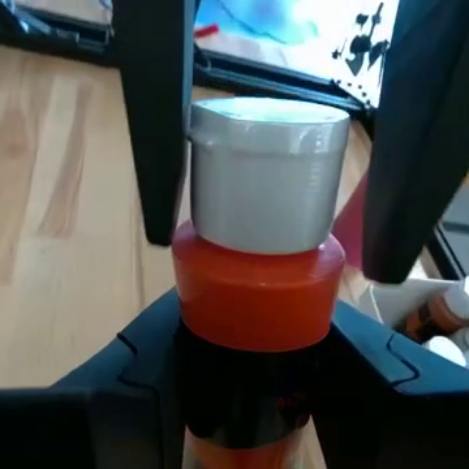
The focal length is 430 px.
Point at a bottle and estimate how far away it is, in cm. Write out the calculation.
Position in the image: (450, 312)
Edge pixels: (435, 296), (456, 330)
Span in pixels = sqrt((456 - 435)^2 + (330 - 296)^2) = 40 px
Actual span ≈ 3.0 cm
Distance = focal length * actual span / span in pixels = 430 * 3.0 / 40 = 32.2 cm
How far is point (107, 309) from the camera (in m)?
0.34
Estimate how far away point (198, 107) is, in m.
0.07
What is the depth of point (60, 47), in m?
0.52
